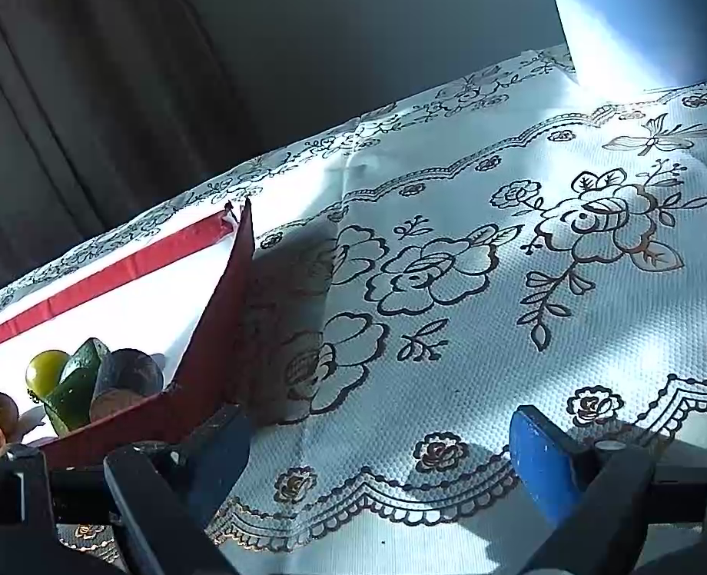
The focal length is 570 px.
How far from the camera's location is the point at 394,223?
347mm

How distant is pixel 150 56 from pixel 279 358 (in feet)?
3.721

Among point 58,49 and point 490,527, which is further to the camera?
point 58,49

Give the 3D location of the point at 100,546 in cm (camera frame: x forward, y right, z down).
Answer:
(18.3, -9.4, 9.5)

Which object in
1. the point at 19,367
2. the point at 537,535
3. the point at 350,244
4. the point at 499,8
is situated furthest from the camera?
the point at 499,8

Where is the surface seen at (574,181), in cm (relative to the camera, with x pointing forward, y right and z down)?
(30.0, 12.3, -5.9)

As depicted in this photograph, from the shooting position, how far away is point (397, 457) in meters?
0.190

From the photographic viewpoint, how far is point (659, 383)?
0.539 ft

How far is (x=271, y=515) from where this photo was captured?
0.190 m

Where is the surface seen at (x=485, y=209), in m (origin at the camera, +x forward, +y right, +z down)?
(0.319, 0.074, -0.044)

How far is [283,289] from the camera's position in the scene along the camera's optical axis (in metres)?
0.334

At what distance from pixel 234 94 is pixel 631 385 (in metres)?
1.315

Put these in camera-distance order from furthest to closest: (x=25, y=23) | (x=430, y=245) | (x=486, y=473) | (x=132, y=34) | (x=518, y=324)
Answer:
(x=132, y=34) > (x=25, y=23) > (x=430, y=245) > (x=518, y=324) > (x=486, y=473)

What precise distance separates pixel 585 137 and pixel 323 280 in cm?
19.1

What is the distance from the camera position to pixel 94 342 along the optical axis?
31.0 cm

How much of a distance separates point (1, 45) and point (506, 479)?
1.079 metres

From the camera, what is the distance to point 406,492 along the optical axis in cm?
17.6

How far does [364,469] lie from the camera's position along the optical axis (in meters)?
0.190

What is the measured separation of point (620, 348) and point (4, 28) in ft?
3.617

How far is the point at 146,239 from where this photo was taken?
563 millimetres

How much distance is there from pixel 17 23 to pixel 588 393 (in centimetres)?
110.7

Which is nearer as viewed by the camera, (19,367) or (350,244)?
(350,244)

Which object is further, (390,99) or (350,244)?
(390,99)
